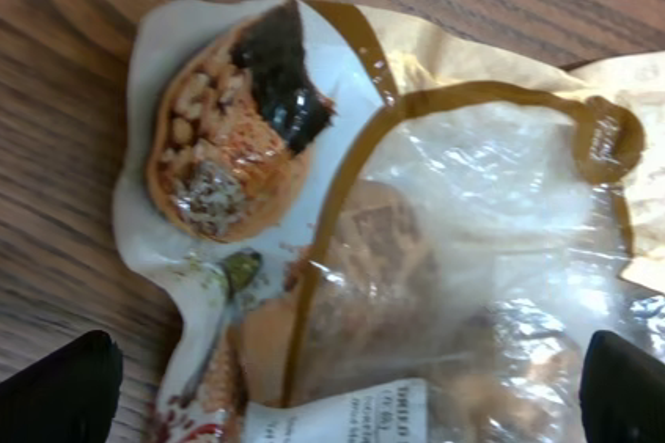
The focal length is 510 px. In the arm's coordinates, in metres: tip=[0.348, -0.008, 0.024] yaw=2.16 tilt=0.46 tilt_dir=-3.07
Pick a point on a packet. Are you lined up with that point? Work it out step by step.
Packet: pixel (384, 241)
Where the gripper would land: (313, 317)
Error right in the image ~ 0.017 m
Error up in the image ~ 0.019 m
Image right, in the arm's axes = (cos(yaw), sin(yaw)) = (cos(2.16), sin(2.16)) = (-0.556, 0.831)
Image up, in the arm's axes = (-sin(yaw), cos(yaw)) = (-0.831, -0.556)
Move = error right * image right + error up * image up = 0.017 * (-0.556, 0.831) + 0.019 * (-0.831, -0.556) = (-0.025, 0.004) m
Target = tip + move = (0.348, -0.008) + (-0.025, 0.004) = (0.323, -0.004) m
Distance to move = sqrt((-0.025)**2 + 0.004**2) = 0.025 m
Lined up (within 0.02 m)? 0.025 >= 0.02, so no
